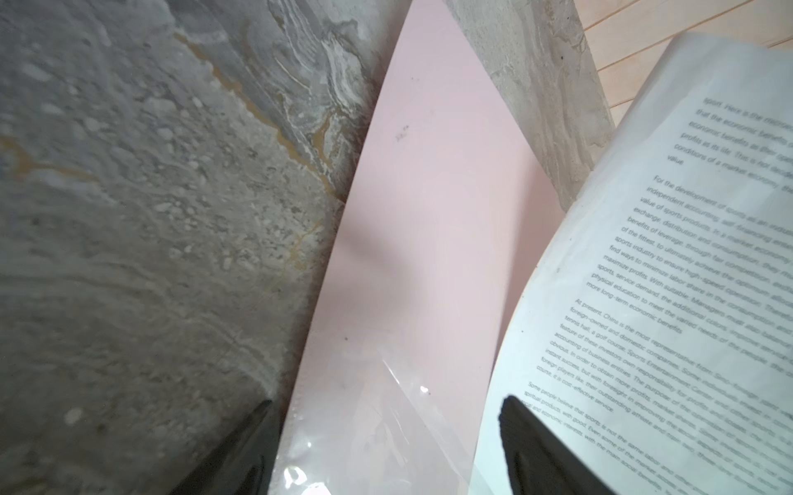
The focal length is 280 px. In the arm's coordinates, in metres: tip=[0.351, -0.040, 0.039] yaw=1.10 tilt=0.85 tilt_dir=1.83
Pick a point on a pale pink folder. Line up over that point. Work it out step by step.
Pale pink folder: at (452, 213)
Where the gripper would land: (345, 391)
Error right in the picture ~ 0.069 m
Error up in the picture ~ 0.077 m
Picture right, in the arm's axes = (cos(yaw), sin(yaw)) = (cos(1.10), sin(1.10)) = (0.454, 0.891)
Picture up, in the arm's axes = (-sin(yaw), cos(yaw)) = (-0.891, 0.454)
Move = error right * picture right + error up * picture up = 0.069 * (0.454, 0.891) + 0.077 * (-0.891, 0.454) = (-0.037, 0.096) m
New position = tip + move = (0.351, -0.040) + (-0.037, 0.096) = (0.314, 0.056) m
Length of the move = sqrt((-0.037)**2 + 0.096**2) = 0.103 m
Lined up already (within 0.02 m)? 0.103 >= 0.02, so no
